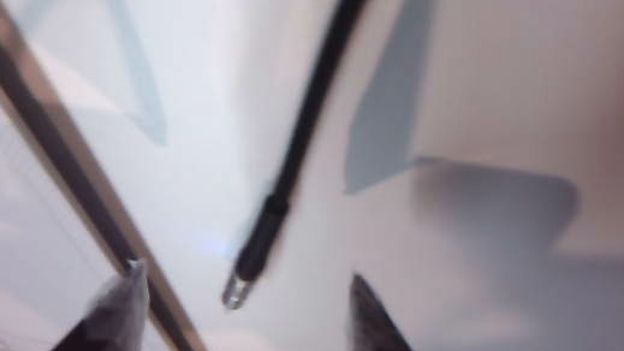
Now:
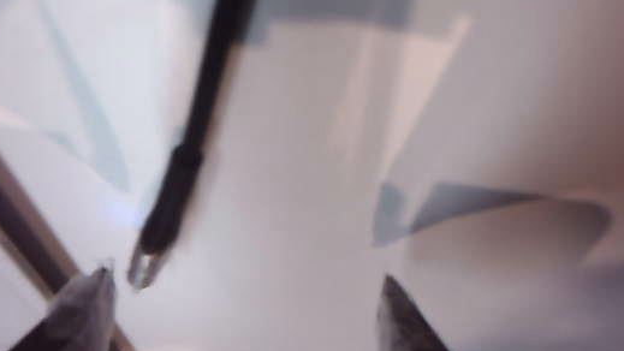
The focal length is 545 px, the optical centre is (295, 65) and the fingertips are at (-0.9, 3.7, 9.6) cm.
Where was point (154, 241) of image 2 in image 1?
[246, 270]
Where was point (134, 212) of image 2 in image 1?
[227, 244]
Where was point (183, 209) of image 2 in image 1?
[271, 247]
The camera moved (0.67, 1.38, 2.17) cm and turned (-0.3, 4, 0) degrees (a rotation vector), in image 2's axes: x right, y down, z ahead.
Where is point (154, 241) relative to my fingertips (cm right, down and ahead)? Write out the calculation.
In image 1: (246, 270)
Lens distortion: small
Corrected for the turn = (246, 270) rotated by (0.3, -4, 0) degrees = (207, 269)
Parallax in x = 207 - 154 = 53 px
Pixels from centre = 207 - 295 = -88 px
Depth = (focal length * move right - pixels from centre * move ahead) / parallax = (545 * 0.67 - (-88) * 2.17) / 53 = (365.15 - (-190.96)) / 53 = 556.11 / 53 = 10.5 cm
Right of the camera = (x - centre x) * depth / focal length = (154 - 295) * 10.5 / 545 = -2.7 cm
Down from the camera = (y - centre y) * depth / focal length = (241 - 65) * 10.5 / 545 = 3.4 cm
Offset = (right, down, depth) - fingertips = (-2.7, 3.4, 10.5) - (-0.9, 3.7, 9.6) = (-1.8, -0.3, 0.9) cm
Between the fingers? maybe
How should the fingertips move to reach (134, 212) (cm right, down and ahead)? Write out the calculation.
In image 1: (227, 244)
Lens distortion: small
Corrected for the turn = (227, 244) rotated by (0.3, -4, 0) degrees = (188, 243)
Parallax in x = 188 - 134 = 54 px
Pixels from centre = 188 - 295 = -107 px
Depth = (focal length * move right - pixels from centre * move ahead) / parallax = (545 * 0.67 - (-107) * 2.17) / 54 = (365.15 - (-232.19)) / 54 = 597.34 / 54 = 11.1 cm
Right of the camera = (x - centre x) * depth / focal length = (134 - 295) * 11.1 / 545 = -3.3 cm
Down from the camera = (y - centre y) * depth / focal length = (212 - 65) * 11.1 / 545 = 3.0 cm
Offset = (right, down, depth) - fingertips = (-3.3, 3.0, 11.1) - (-0.9, 3.7, 9.6) = (-2.4, -0.7, 1.5) cm
Between the fingers? no
